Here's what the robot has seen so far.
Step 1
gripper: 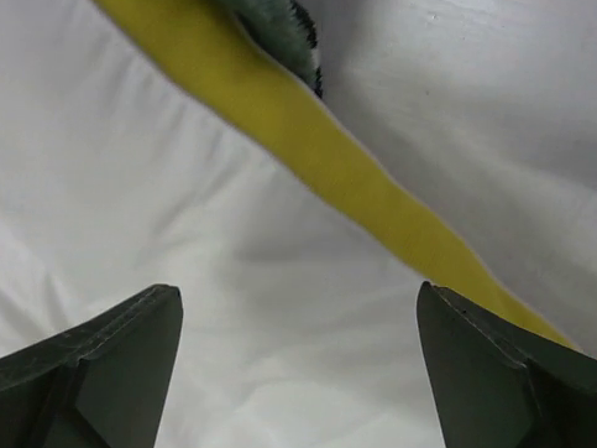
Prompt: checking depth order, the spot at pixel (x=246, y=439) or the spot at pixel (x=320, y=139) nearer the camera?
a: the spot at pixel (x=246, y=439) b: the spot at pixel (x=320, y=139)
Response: b: the spot at pixel (x=320, y=139)

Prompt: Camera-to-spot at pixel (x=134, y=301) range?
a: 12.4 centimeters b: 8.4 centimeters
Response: a: 12.4 centimeters

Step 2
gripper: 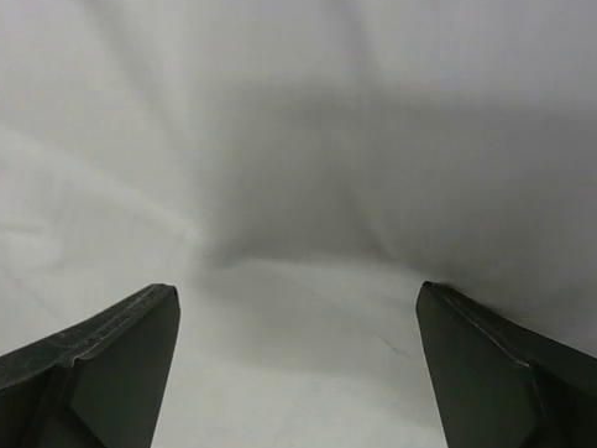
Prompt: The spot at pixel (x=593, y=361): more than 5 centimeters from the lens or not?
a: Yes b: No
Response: a: Yes

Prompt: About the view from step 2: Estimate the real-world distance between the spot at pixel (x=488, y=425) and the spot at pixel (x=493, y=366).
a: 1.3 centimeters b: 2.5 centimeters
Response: a: 1.3 centimeters

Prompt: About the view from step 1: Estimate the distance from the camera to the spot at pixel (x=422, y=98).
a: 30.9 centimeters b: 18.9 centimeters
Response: b: 18.9 centimeters

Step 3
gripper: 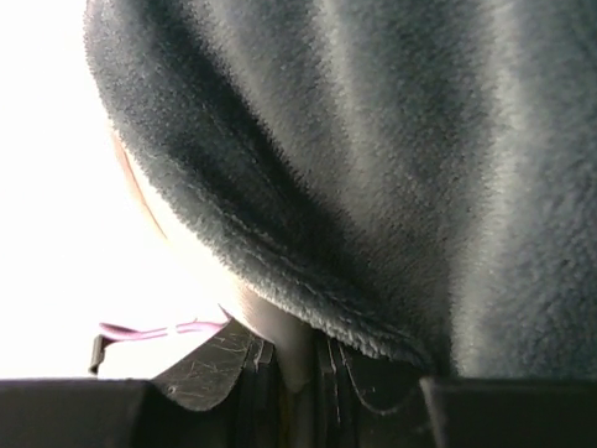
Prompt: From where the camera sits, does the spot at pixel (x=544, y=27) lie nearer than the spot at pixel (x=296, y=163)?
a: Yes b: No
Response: a: Yes

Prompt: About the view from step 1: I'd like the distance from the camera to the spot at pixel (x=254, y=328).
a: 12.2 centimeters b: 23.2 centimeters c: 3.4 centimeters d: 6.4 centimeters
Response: b: 23.2 centimeters

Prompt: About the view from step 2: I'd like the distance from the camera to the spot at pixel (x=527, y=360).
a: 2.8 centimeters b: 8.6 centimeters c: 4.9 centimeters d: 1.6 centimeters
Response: b: 8.6 centimeters

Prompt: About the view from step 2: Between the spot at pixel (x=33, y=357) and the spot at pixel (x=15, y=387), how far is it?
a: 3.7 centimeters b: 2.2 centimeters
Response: b: 2.2 centimeters

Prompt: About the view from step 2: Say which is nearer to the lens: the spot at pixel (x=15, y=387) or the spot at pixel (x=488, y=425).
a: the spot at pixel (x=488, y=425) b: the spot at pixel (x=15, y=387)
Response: b: the spot at pixel (x=15, y=387)

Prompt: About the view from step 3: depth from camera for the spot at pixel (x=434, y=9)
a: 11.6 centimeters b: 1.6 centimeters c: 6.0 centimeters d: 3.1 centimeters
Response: a: 11.6 centimeters

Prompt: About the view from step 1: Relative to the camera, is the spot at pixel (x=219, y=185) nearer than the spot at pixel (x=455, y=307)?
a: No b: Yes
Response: a: No

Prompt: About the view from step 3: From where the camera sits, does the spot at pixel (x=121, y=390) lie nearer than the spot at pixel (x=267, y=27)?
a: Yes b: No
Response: a: Yes

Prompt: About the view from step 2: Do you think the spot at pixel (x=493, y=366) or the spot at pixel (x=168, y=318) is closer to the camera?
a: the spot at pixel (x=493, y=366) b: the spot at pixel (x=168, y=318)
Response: a: the spot at pixel (x=493, y=366)

